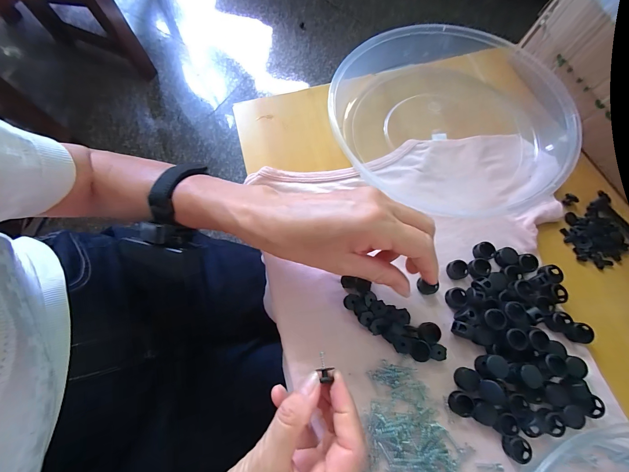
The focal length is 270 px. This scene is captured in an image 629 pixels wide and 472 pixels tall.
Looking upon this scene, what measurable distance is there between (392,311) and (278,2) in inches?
56.44

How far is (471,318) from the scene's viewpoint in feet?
0.749

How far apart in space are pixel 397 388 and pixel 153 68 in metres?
1.246

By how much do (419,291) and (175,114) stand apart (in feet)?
3.353

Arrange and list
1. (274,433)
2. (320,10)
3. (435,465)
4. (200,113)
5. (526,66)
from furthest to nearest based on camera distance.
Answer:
(320,10), (200,113), (526,66), (435,465), (274,433)

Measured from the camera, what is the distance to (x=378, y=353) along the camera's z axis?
0.231 metres

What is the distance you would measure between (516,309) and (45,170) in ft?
1.284

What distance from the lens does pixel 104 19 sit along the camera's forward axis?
3.013 feet

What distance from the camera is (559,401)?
0.702 feet

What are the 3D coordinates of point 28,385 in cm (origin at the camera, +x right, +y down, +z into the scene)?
(-20.4, 10.7, 19.4)

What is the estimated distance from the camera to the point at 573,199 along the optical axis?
10.76 inches

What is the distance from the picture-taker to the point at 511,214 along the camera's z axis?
10.51 inches

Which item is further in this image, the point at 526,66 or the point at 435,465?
the point at 526,66

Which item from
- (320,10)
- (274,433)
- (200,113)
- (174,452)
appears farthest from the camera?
(320,10)

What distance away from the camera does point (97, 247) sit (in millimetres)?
349

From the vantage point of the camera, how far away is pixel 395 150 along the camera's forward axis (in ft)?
0.964

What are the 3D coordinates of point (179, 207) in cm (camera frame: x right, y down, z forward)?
(-11.3, -2.4, 22.7)

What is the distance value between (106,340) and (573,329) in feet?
1.462

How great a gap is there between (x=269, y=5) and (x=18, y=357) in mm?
1355

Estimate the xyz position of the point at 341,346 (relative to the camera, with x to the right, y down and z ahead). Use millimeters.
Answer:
(23, 94, 233)

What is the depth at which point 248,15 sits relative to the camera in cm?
107.0

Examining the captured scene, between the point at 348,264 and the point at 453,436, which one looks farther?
the point at 453,436

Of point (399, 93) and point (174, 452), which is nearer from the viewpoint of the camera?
point (174, 452)
